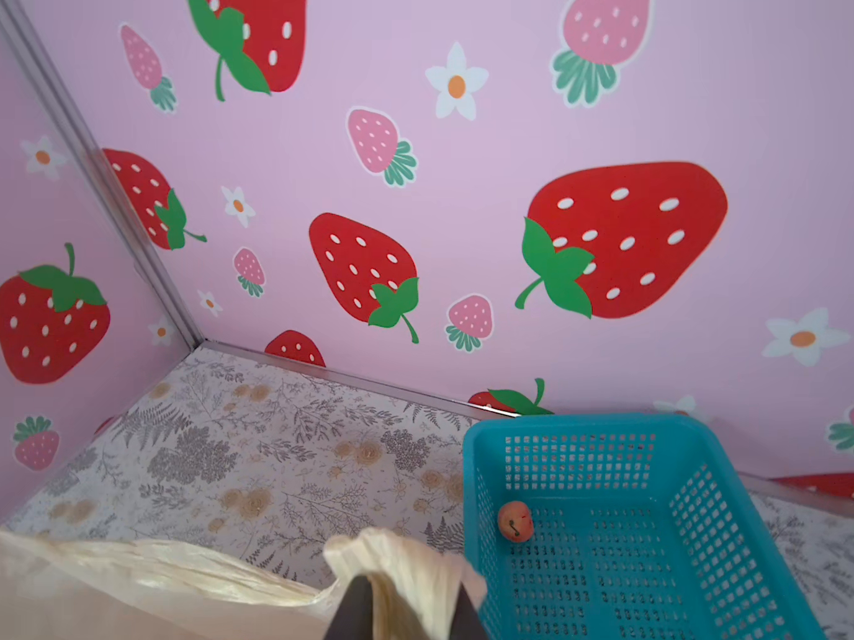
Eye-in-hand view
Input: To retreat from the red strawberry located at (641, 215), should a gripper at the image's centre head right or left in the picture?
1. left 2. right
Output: 1
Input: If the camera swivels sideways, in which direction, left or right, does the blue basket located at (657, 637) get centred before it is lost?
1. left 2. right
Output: 2
